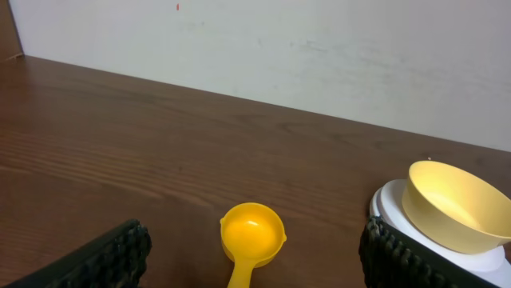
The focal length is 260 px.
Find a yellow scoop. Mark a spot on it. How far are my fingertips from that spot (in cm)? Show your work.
Where the fingertips would meet: pixel (255, 236), depth ~ 9.5 cm
Yellow scoop: pixel (251, 237), depth ~ 27.9 cm
Ahead = object depth - fingertip depth = 27.9 - 9.5 = 18.4 cm
Right of the fingertips ~ -0.5 cm
Down from the fingertips ~ 6.6 cm
Total distance = sqrt(ahead**2 + right**2 + down**2) = sqrt(18.4**2 + (-0.5)**2 + 6.6**2) = 19.6 cm
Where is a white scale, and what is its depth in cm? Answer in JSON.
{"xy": [389, 199], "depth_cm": 32.7}
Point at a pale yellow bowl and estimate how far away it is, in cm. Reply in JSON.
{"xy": [457, 204], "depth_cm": 32.8}
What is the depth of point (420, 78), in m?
0.57
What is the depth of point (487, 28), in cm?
51.7
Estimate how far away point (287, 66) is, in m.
0.57
